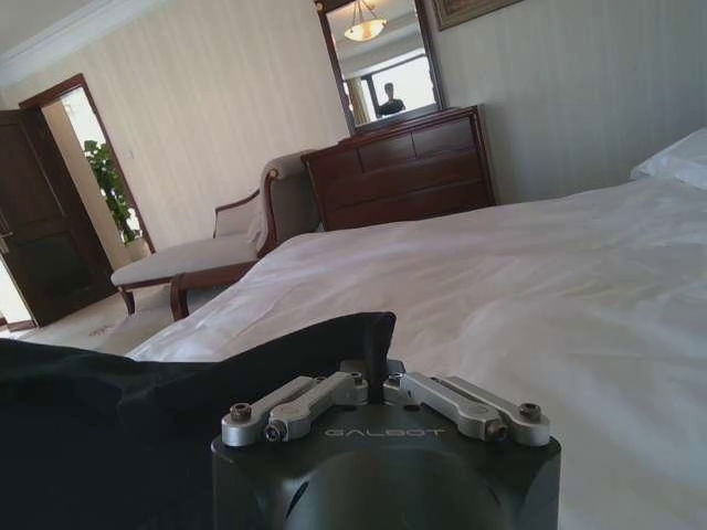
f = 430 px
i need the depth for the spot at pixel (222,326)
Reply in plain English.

The image puts the spot at pixel (222,326) at a depth of 0.83 meters.

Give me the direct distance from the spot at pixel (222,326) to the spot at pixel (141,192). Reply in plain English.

A string stretched from the spot at pixel (222,326) to the spot at pixel (141,192) would measure 3.79 meters.

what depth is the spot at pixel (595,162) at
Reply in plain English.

From the viewpoint of this photo, the spot at pixel (595,162) is 2.72 meters away.

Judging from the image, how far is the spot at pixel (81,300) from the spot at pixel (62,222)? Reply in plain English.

The distance from the spot at pixel (81,300) to the spot at pixel (62,222) is 0.82 meters.

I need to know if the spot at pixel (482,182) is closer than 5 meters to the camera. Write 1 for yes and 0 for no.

1

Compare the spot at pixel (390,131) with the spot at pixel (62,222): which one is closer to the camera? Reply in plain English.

Out of the spot at pixel (390,131) and the spot at pixel (62,222), closest to the camera is the spot at pixel (390,131).

